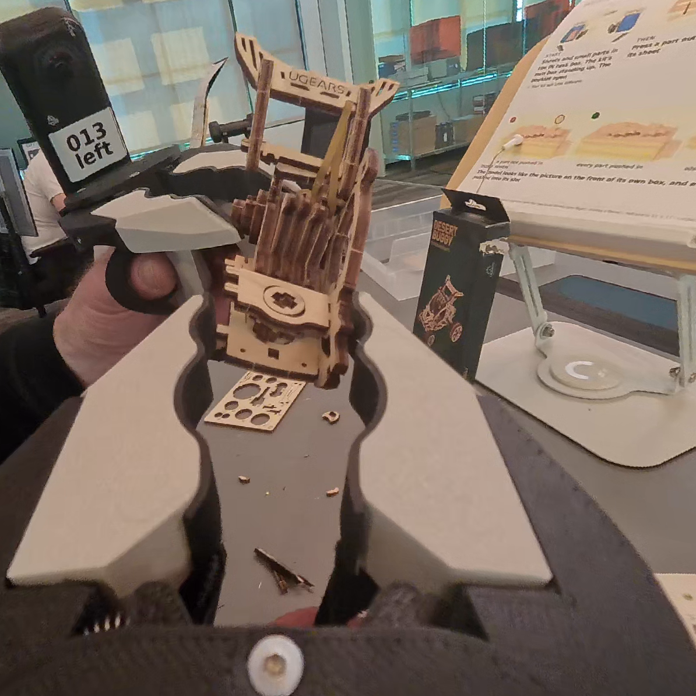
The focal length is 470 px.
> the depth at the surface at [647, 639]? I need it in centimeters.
About 6.2 centimeters
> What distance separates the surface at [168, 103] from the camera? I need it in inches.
About 178.3 inches
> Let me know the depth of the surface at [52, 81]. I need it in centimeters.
About 21.7 centimeters
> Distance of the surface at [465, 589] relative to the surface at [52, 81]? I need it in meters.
About 0.281 meters
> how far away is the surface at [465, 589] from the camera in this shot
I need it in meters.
About 0.065 meters
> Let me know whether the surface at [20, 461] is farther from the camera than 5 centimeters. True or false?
True
